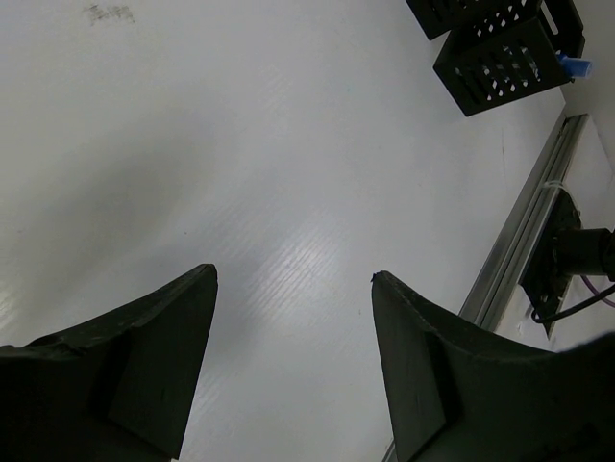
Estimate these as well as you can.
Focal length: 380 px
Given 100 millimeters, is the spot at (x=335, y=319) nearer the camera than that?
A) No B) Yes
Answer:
A)
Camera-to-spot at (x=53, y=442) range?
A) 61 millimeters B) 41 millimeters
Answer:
A)
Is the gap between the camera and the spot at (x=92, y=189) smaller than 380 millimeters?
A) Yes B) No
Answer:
A)
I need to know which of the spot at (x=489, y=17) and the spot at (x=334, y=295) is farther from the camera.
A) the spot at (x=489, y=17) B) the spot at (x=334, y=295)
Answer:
A)
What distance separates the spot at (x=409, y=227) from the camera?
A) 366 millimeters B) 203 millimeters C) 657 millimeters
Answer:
A)
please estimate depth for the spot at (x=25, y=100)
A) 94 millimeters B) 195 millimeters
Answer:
B)
